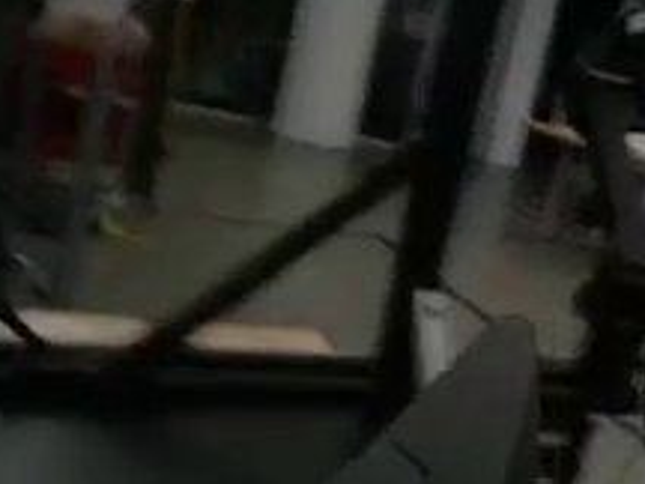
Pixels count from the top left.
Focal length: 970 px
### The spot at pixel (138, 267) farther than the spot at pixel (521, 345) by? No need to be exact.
4.1 m

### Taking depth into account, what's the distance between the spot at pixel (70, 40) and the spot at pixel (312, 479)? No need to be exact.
2.3 m

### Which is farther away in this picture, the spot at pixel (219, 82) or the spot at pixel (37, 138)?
the spot at pixel (219, 82)

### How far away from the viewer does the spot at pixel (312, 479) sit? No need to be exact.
0.7 m

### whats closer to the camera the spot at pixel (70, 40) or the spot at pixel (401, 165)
the spot at pixel (401, 165)

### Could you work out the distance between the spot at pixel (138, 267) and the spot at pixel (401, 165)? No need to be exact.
3.5 m

